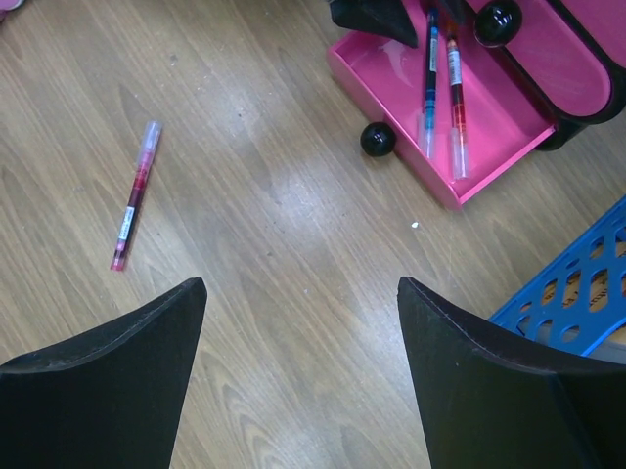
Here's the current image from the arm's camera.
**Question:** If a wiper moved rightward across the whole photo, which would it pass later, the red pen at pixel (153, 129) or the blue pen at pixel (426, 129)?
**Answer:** The blue pen

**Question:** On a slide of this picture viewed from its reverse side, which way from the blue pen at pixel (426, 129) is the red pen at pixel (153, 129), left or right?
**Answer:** Right

